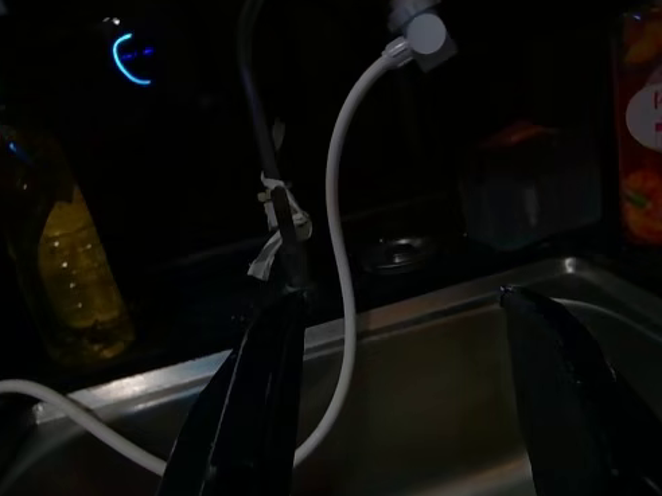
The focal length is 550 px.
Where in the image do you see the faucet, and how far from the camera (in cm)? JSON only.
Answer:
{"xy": [249, 70], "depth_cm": 46.8}

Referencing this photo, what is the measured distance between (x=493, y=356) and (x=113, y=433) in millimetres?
337

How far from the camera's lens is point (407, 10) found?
395 millimetres

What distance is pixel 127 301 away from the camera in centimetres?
53.1

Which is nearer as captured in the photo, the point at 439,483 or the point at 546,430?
the point at 546,430

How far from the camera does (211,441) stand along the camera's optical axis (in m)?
0.07

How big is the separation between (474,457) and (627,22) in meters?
0.41

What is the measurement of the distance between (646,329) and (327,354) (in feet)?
0.86

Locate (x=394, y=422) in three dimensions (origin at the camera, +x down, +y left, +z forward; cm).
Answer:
(16.2, -6.0, 50.8)

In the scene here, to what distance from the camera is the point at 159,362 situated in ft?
1.62

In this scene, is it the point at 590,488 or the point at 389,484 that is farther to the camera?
the point at 389,484

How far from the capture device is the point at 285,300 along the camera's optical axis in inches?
3.93

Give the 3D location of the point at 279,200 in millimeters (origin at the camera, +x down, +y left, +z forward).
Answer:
(-42, 45, 474)

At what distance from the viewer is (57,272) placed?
0.51 m

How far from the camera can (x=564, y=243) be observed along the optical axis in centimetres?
52.4

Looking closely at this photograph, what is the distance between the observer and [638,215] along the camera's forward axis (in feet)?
1.47

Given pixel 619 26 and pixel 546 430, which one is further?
pixel 619 26

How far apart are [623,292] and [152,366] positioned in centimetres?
41.3
